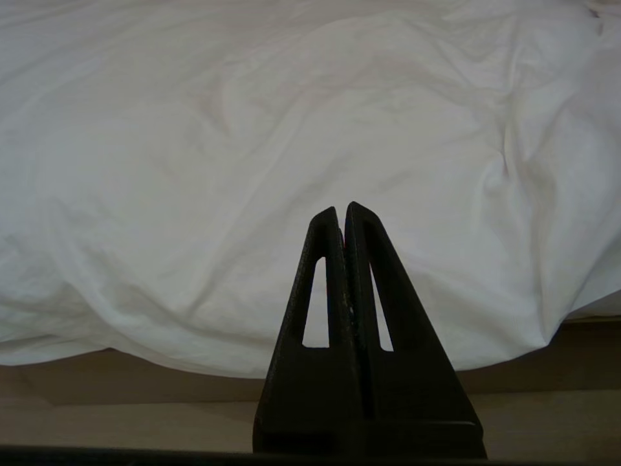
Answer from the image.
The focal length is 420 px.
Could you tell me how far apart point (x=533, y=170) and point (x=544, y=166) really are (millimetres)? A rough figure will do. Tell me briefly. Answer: Estimated: 18 millimetres.
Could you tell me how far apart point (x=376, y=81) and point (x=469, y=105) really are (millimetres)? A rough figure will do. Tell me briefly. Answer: Estimated: 107 millimetres.
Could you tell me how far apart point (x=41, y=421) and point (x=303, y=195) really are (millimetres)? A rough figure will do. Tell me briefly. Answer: Estimated: 754 millimetres.
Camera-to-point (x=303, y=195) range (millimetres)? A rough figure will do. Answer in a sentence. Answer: That's 397 millimetres.
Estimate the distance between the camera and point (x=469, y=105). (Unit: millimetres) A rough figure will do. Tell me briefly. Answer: Close to 428 millimetres.
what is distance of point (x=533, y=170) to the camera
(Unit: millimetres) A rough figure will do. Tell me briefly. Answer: 377 millimetres from the camera.
